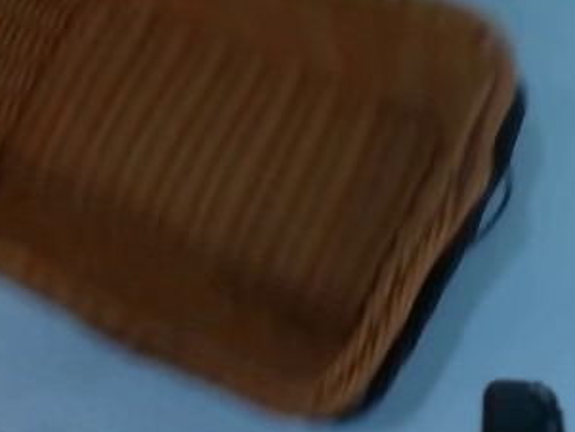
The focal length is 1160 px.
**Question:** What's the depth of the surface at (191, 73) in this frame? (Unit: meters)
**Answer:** 0.620 m

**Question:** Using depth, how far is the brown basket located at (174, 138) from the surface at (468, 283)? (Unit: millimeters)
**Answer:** 172 mm

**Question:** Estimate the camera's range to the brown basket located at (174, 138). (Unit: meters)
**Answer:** 0.616 m

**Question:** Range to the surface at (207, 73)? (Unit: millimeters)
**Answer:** 618 mm

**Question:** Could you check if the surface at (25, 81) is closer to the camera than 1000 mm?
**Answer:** Yes

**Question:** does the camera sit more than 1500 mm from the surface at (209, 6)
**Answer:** No

